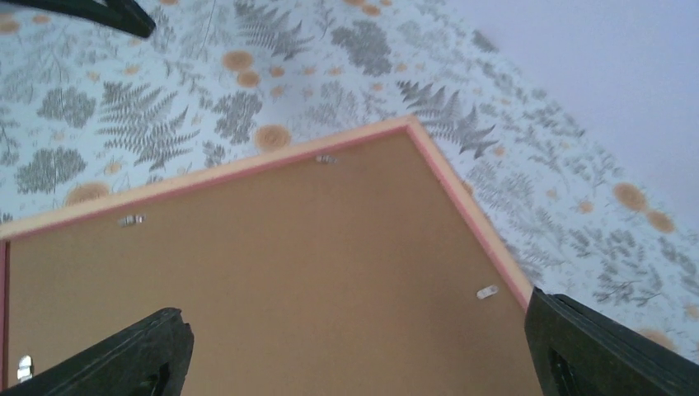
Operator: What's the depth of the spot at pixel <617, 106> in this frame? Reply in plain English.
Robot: The spot at pixel <617, 106> has a depth from the camera of 43.0cm.
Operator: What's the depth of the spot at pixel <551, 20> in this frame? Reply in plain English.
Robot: The spot at pixel <551, 20> has a depth from the camera of 46.3cm.
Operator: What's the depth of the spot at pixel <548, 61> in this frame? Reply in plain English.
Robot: The spot at pixel <548, 61> has a depth from the camera of 48.8cm.
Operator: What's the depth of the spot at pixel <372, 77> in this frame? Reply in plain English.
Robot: The spot at pixel <372, 77> has a depth from the camera of 48.6cm.
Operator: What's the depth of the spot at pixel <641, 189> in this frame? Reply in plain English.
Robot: The spot at pixel <641, 189> has a depth from the camera of 43.2cm.
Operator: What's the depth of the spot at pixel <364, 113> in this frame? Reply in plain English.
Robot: The spot at pixel <364, 113> has a depth from the camera of 45.0cm.
